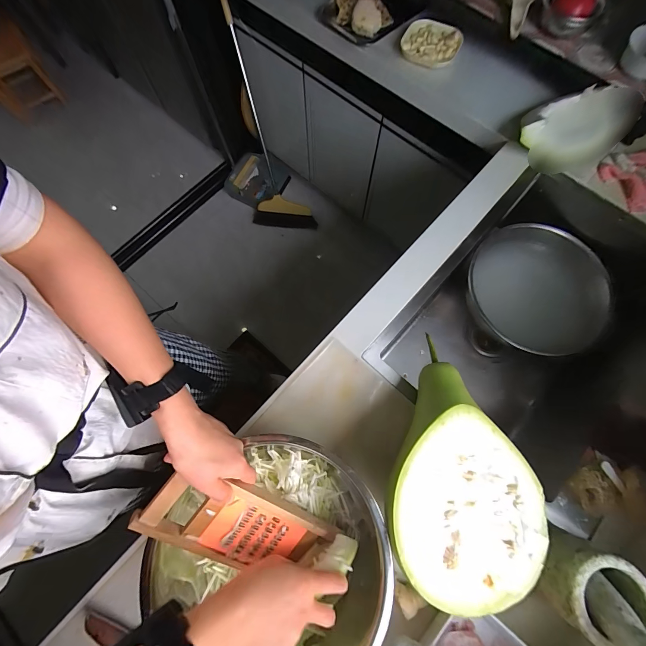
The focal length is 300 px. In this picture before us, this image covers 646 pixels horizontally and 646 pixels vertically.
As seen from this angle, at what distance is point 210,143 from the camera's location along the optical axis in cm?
162.1

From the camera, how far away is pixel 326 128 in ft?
3.789

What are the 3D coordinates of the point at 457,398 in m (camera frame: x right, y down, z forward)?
(0.197, 0.111, 0.439)

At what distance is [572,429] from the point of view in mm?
583

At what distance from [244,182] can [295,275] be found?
54.5 centimetres

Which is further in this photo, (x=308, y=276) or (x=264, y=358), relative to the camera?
(x=308, y=276)

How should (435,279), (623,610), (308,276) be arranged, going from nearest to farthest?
(623,610) < (435,279) < (308,276)

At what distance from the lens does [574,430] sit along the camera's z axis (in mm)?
580

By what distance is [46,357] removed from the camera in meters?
0.219

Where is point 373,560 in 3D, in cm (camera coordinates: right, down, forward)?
(7.4, 34.8, 44.0)

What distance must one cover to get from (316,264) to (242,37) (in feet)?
3.108

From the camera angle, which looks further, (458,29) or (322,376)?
(458,29)

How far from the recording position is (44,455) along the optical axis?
23.9cm

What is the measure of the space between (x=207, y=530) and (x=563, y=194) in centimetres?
92.5

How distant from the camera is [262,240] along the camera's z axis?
162.9 cm

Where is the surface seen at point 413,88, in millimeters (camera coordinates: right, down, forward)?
(230, -593, 759)

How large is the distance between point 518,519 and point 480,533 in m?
0.060

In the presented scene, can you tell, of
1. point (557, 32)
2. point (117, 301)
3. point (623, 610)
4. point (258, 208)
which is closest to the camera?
point (117, 301)

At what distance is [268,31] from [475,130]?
2.263ft

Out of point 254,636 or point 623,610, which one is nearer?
point 254,636

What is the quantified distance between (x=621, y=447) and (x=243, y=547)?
640 millimetres

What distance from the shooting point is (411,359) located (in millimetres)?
755

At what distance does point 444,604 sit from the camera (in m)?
0.332
